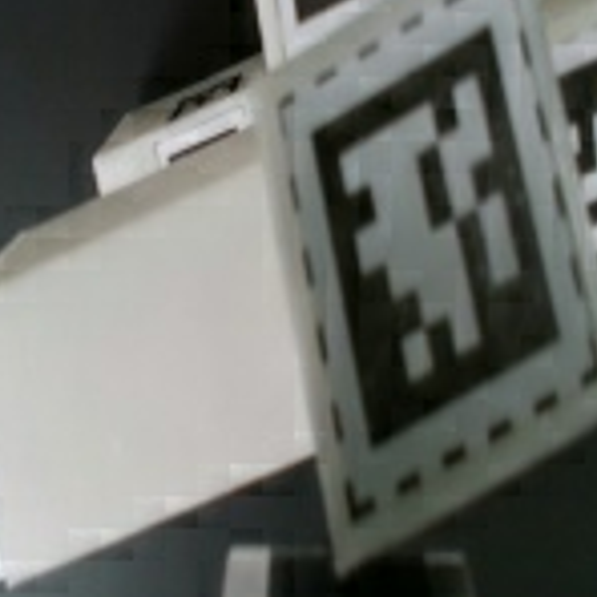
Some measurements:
Q: Give me the depth of the point at (457,365). Answer in inches.
A: approximately 2.5 inches
Q: Tell me which of the point at (50,304) and the point at (526,502) is more distant from the lens.
A: the point at (526,502)
Q: Please tell me the depth of the point at (417,42) as seen from the camera. Answer in inches.
A: approximately 2.6 inches
